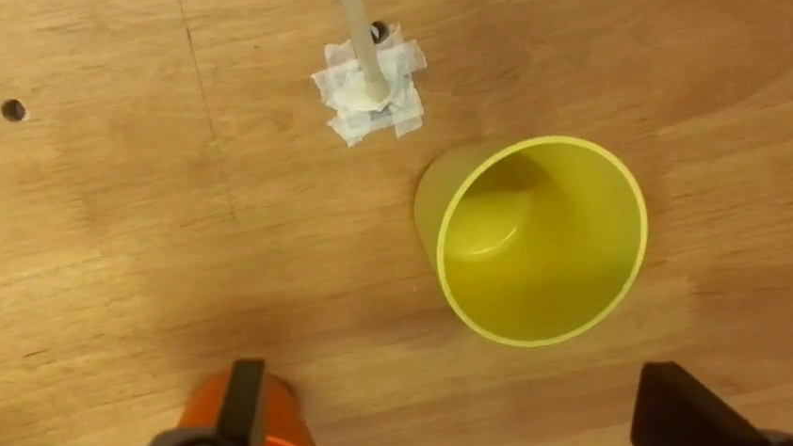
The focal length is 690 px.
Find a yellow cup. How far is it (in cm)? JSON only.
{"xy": [530, 206], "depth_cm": 31.8}
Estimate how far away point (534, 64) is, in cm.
30.9
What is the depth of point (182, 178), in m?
0.311
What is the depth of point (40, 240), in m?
0.313
